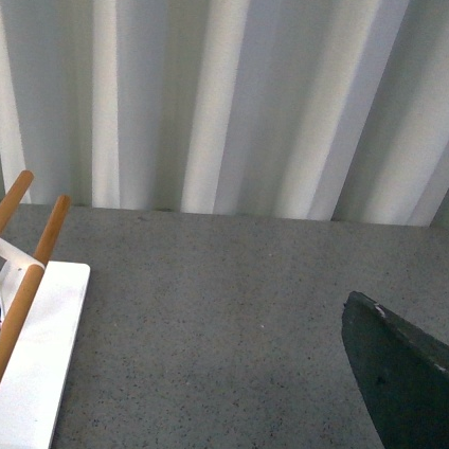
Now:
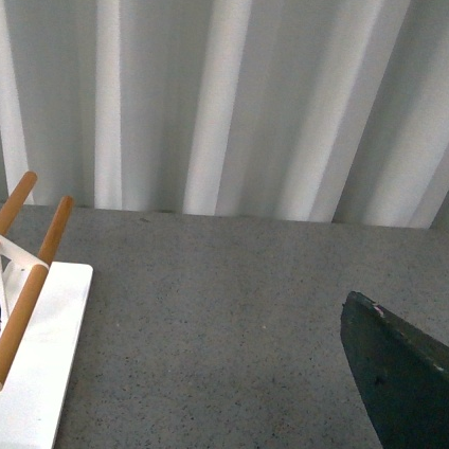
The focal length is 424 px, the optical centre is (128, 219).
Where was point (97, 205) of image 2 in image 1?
[95, 204]
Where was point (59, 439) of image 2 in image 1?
[56, 441]
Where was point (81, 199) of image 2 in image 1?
[78, 198]
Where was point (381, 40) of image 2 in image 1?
[380, 37]
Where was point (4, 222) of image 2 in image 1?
[0, 222]
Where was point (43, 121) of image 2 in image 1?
[40, 119]
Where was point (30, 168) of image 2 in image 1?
[26, 167]
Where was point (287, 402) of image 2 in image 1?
[285, 402]
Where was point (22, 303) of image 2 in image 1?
[18, 303]
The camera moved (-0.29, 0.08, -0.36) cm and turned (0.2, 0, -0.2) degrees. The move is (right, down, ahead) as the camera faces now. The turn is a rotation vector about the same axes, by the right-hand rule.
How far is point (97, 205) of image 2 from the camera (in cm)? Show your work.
In image 1: (95, 204)
Lens distortion: small
With the camera's turn undone = (95, 204) rotated by (-0.2, 0, 0.2) degrees = (95, 205)
Disparity in x = 95 - 97 = -2 px, too small to triangulate
Depth by eye ≈ 72.2 cm
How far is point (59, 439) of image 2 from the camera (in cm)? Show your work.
In image 1: (56, 441)
Lens distortion: small
With the camera's turn undone = (56, 441) rotated by (-0.2, 0, 0.2) degrees = (55, 443)
Disparity in x = 55 - 59 = -4 px, too small to triangulate
Depth by eye ≈ 36.0 cm
